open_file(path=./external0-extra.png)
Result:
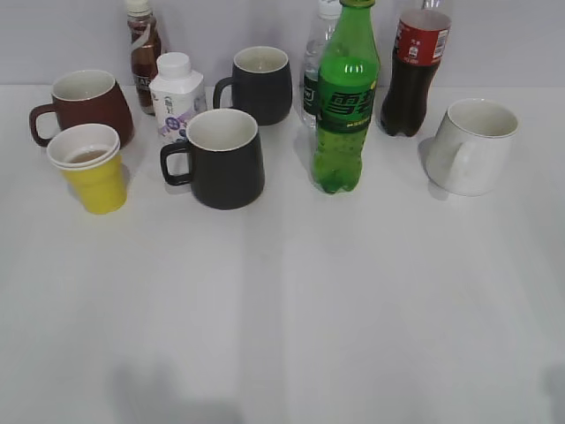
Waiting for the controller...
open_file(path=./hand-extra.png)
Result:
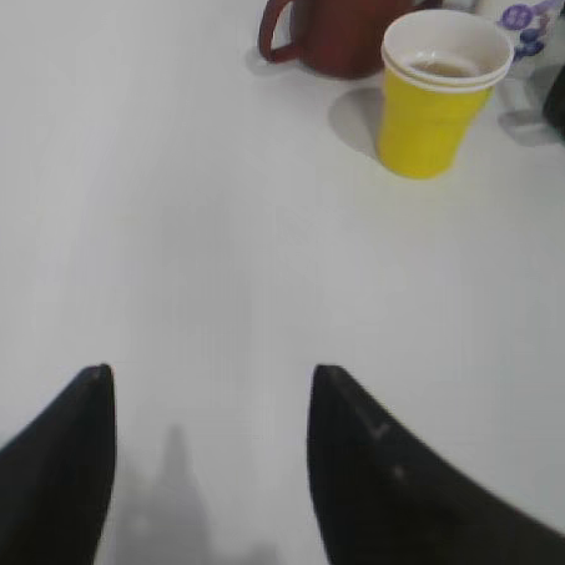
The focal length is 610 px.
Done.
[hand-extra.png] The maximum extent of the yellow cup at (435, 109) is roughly ninety-nine millimetres.
